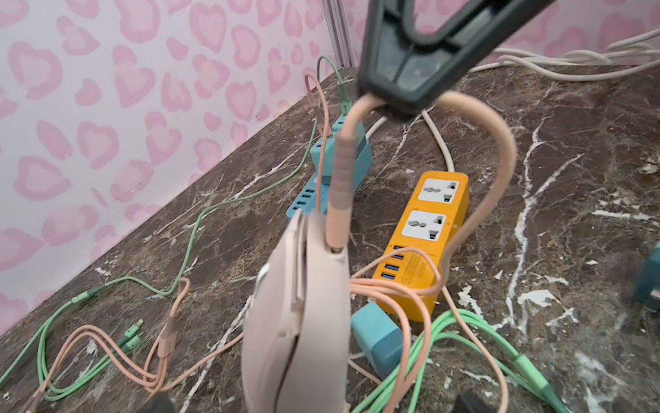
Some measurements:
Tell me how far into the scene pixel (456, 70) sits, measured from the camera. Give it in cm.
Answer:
7.9 centimetres
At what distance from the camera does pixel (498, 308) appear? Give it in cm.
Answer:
28.6 centimetres
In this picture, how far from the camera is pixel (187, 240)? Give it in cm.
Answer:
47.0 centimetres
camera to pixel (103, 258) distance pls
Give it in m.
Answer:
0.492 metres
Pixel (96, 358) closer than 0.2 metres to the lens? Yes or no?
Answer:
No
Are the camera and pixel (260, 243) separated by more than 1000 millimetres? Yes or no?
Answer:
No
